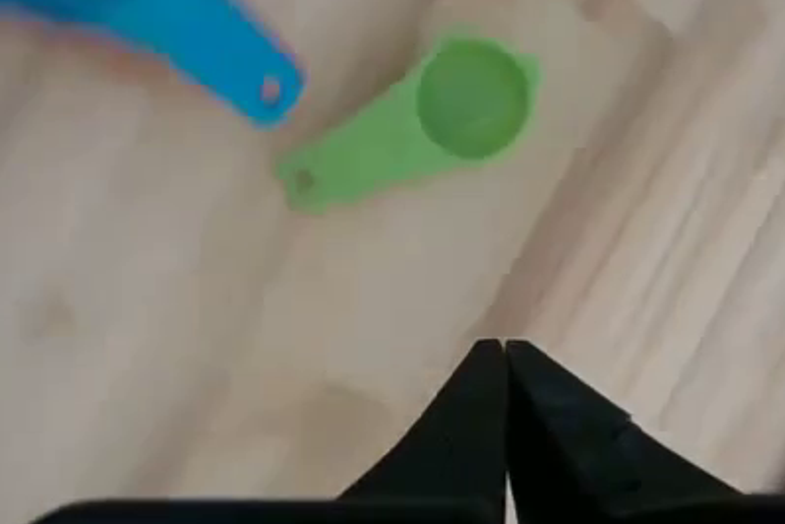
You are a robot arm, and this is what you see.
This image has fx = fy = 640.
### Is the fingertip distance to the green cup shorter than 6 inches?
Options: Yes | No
No

